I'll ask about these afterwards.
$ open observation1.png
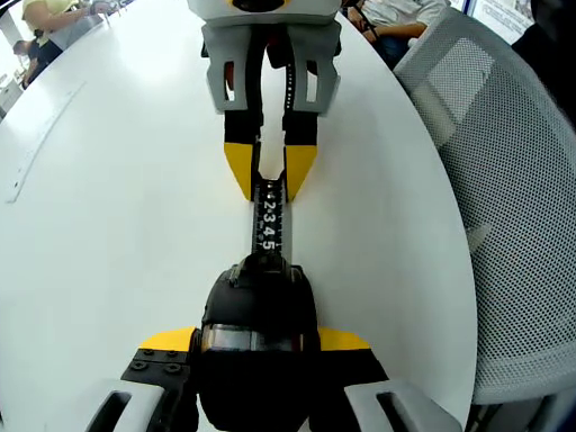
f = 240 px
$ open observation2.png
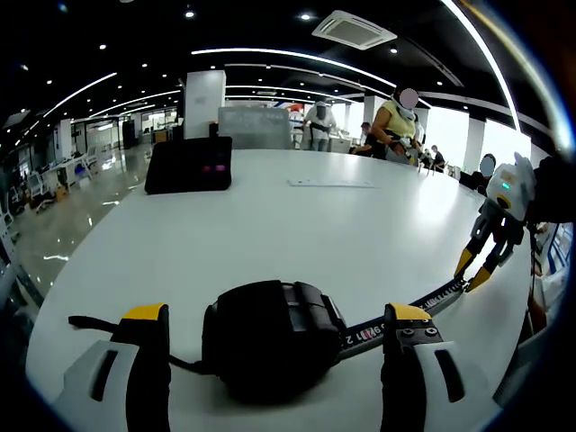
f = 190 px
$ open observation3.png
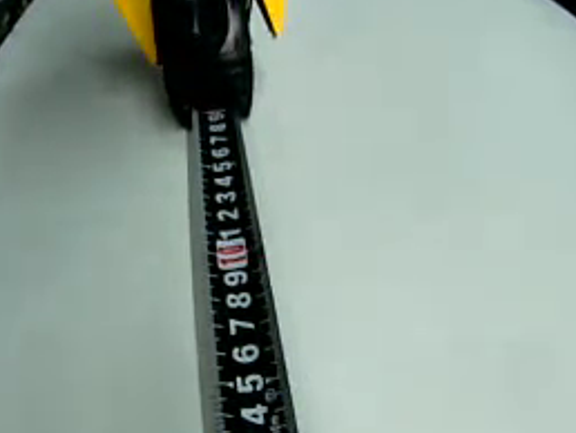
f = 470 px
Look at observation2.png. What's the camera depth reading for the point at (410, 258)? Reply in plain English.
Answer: Somewhere near 25.4 centimetres.
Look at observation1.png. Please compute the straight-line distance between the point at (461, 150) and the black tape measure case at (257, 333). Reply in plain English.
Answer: Close to 29.7 centimetres.
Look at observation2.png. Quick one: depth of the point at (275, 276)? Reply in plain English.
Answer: Roughly 21.4 centimetres from the viewpoint.
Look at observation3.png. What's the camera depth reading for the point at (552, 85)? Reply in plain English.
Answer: About 27.8 centimetres from the camera.
